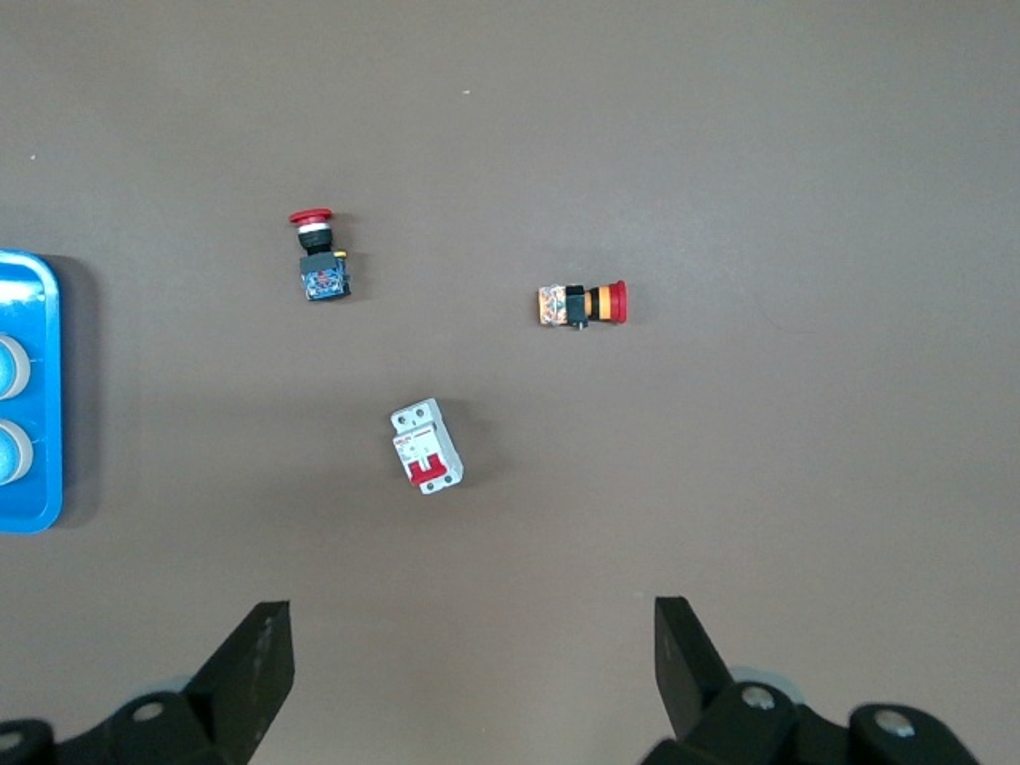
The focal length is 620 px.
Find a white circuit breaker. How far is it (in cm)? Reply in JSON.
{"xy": [426, 447], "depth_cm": 51.9}
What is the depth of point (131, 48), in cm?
55.0
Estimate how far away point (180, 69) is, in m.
0.551
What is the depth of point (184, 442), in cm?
59.1
